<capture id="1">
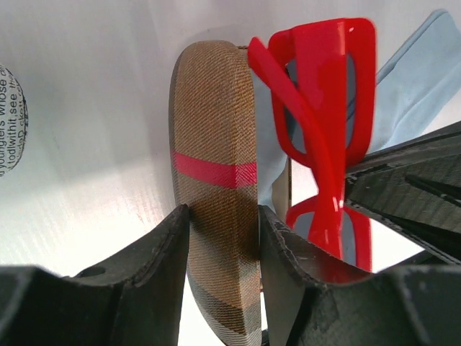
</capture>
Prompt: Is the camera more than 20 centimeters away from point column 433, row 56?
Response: yes

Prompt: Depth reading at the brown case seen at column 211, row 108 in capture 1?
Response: 12.6 centimeters

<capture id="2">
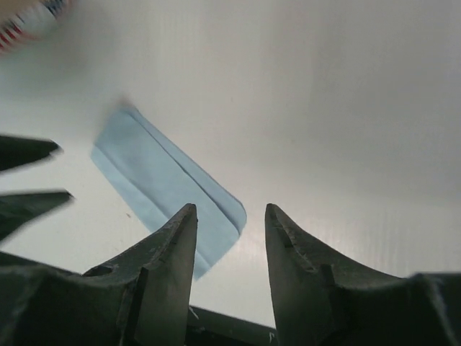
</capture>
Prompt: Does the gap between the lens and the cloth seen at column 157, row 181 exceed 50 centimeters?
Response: no

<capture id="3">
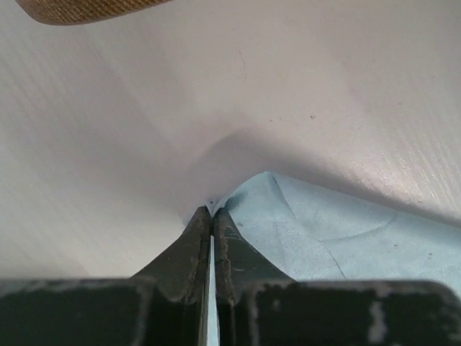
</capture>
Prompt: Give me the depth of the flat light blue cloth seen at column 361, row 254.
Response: 15.9 centimeters

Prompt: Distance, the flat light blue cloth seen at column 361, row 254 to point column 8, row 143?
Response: 15.4 centimeters

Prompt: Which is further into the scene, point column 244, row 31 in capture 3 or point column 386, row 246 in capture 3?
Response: point column 386, row 246 in capture 3

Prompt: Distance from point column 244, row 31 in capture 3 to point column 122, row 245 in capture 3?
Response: 10.1 centimeters

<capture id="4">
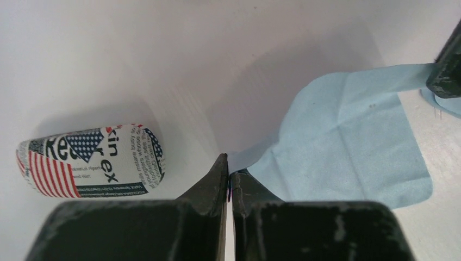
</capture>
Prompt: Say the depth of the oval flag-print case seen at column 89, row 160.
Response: 18.5 centimeters

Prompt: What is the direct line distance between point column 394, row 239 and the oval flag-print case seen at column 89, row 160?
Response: 20.5 centimeters

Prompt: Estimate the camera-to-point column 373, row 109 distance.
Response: 15.6 centimeters

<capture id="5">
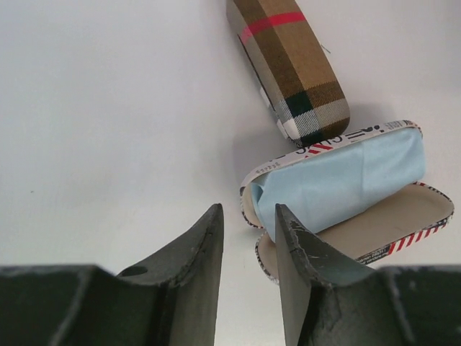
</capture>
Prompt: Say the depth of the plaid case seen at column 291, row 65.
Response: 24.6 centimeters

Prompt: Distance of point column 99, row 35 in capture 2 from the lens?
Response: 24.9 centimeters

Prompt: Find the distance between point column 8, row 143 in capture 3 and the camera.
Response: 14.0 centimeters

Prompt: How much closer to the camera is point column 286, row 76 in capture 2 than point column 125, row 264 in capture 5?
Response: 5.1 centimeters

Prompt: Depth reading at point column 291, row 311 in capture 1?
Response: 6.9 centimeters

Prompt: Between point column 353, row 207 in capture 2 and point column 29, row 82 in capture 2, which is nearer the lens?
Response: point column 353, row 207 in capture 2

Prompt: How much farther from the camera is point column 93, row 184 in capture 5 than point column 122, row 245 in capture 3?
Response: 10.0 centimeters

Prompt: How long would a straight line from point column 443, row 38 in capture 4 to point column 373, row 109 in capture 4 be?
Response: 5.4 centimeters

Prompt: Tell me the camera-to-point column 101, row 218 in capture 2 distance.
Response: 28.0 centimeters

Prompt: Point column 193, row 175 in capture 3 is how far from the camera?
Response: 14.6 centimeters

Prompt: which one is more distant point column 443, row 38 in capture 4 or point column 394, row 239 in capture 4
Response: point column 443, row 38 in capture 4

